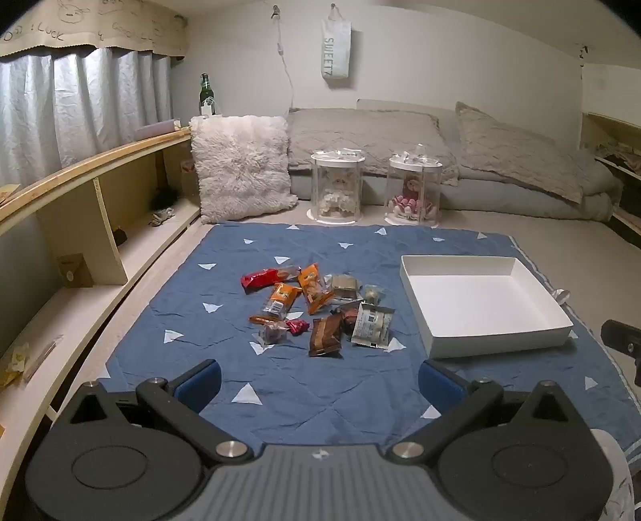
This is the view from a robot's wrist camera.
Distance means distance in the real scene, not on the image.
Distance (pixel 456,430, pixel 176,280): 636 mm
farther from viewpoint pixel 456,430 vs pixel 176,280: Pixel 176,280
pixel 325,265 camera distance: 701 mm
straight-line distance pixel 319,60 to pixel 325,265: 1078 mm
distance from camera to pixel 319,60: 1080 mm
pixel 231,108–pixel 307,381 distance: 1373 mm
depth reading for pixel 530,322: 508 mm
